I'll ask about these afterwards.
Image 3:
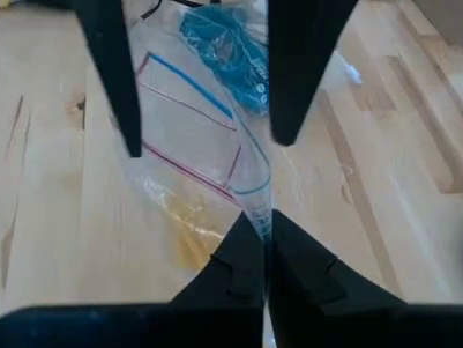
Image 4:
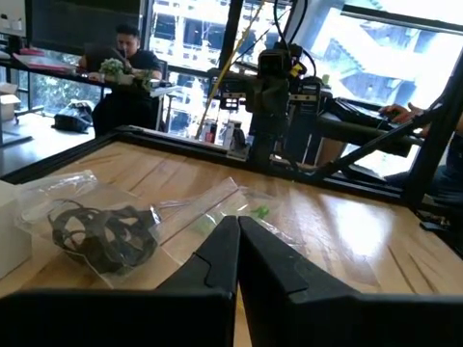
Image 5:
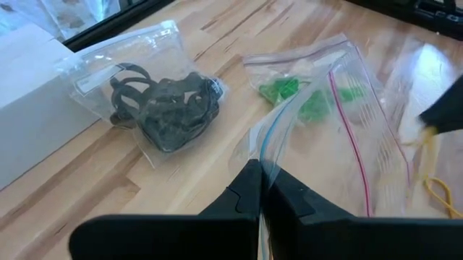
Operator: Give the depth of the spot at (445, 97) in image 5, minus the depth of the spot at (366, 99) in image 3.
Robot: -23.5 cm.
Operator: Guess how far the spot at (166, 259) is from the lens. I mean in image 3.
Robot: 26.6 cm.
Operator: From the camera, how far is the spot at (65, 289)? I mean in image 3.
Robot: 24.5 cm.
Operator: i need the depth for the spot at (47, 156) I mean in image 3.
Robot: 29.4 cm.
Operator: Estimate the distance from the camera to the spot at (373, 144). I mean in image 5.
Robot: 29.2 cm.
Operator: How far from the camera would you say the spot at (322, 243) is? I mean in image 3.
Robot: 29.3 cm.
